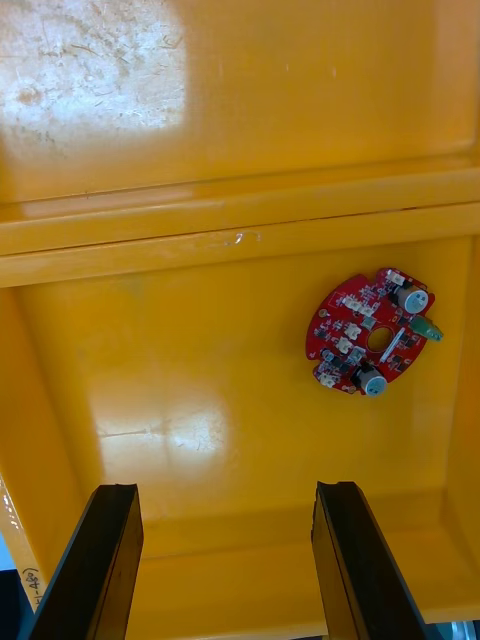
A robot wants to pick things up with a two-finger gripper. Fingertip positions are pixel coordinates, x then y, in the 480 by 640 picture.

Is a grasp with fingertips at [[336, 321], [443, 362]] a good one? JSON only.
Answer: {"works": false, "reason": "finger_hits_object"}

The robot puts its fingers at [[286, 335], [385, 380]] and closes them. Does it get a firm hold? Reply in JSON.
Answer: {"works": true}

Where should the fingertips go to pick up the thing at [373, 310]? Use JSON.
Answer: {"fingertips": [[277, 354], [385, 395]]}

